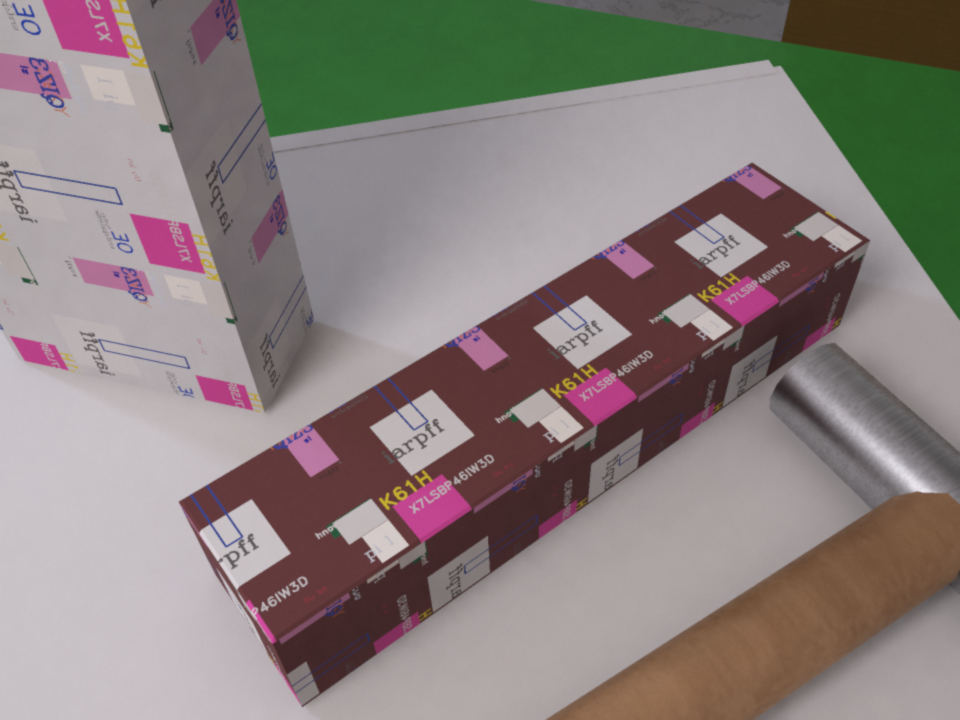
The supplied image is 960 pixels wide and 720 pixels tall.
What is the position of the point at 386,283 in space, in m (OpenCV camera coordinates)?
(-0.032, -0.026, 0.339)

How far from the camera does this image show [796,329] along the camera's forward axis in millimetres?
297

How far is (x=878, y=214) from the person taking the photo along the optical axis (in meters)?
0.352

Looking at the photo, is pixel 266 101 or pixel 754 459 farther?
pixel 266 101

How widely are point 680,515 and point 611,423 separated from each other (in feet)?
0.133

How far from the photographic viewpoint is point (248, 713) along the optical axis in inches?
9.68

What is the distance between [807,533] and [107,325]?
0.208 meters

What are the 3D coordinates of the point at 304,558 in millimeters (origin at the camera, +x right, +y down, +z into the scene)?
(-40, 46, 229)

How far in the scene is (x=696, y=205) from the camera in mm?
301

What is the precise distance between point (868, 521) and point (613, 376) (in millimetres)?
73

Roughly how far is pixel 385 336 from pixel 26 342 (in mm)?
112

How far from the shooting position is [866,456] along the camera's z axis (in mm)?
262

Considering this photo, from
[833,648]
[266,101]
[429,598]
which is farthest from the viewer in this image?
[266,101]

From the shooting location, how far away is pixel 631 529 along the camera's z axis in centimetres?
27.5

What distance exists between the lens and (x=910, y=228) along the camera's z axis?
889 millimetres

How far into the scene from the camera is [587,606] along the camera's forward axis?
26.1 cm

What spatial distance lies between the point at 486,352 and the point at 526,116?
0.527 ft

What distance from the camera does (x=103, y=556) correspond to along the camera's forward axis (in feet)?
0.904

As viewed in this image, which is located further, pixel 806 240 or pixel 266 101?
pixel 266 101

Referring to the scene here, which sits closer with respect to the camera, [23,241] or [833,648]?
[833,648]

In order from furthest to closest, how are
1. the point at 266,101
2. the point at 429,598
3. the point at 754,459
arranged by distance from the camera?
the point at 266,101, the point at 754,459, the point at 429,598

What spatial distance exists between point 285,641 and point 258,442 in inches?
3.55

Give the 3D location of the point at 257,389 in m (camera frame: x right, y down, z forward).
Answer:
(-0.066, 0.009, 0.296)
